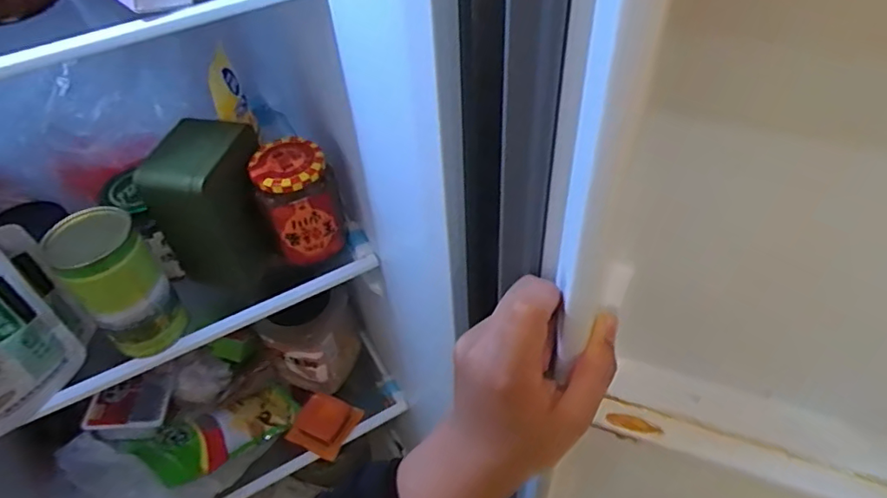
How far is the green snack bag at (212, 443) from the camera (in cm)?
72.5
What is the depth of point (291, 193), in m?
0.50
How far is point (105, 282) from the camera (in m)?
0.45
